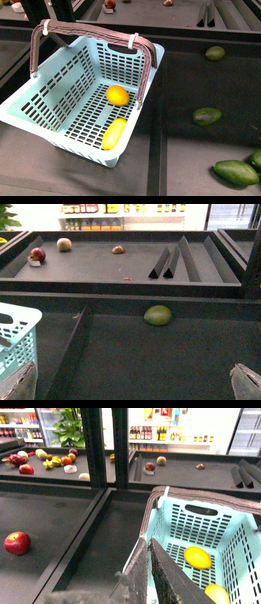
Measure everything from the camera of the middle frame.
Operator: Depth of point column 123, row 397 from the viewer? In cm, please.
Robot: 55.0 cm.
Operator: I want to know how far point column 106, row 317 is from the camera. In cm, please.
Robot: 84.8 cm.
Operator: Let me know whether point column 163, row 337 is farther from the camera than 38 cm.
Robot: Yes.
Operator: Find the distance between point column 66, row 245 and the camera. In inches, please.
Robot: 53.3 in.
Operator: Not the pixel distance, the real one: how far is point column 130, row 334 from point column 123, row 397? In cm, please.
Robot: 24.7 cm.
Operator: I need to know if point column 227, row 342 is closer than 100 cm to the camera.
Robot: Yes.
